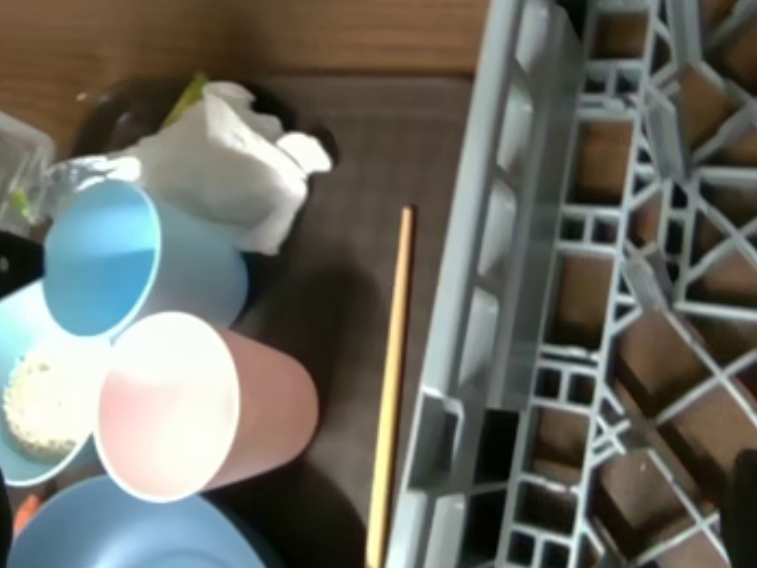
(1) To get my fingers lined up with the light-blue cup near <124, 239>, which way and how far do I move sideways?
Solution: Left 12.3 cm.
(2) On which side, left or right, of the fingers is the pinkish cup near <207, 402>?
Solution: Left.
(3) Ignoring left-right and up-down, how far ahead of the fingers along the tool axis is the light-blue cup near <124, 239>?
Solution: 25.3 cm.
